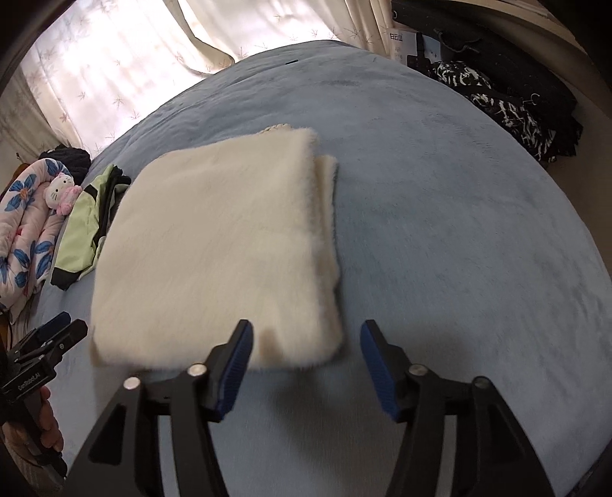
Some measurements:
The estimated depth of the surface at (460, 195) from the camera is 19.9 centimeters.
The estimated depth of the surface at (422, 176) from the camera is 22.1 centimeters.
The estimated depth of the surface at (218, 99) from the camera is 50.6 centimeters.
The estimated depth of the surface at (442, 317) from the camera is 15.3 centimeters.
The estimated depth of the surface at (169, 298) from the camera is 16.2 centimeters.
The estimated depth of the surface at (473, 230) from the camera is 17.8 centimeters.
